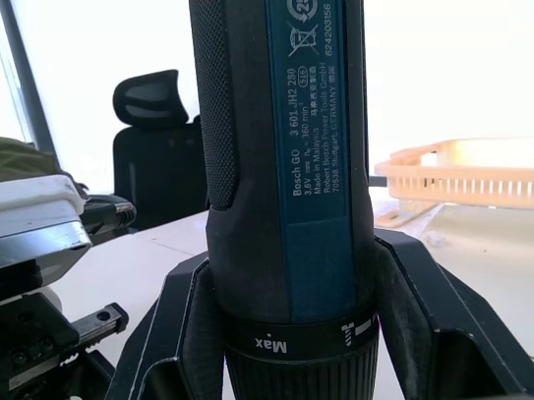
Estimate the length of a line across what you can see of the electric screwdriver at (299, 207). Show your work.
Real size ≈ 3.2 cm
Endpoints: (210, 212), (370, 204)
Apparent size = √((370 − 210)² + (212 − 204)²) = 160 px
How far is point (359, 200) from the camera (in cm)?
7.3
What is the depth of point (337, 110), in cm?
6.7
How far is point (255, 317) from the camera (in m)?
0.078
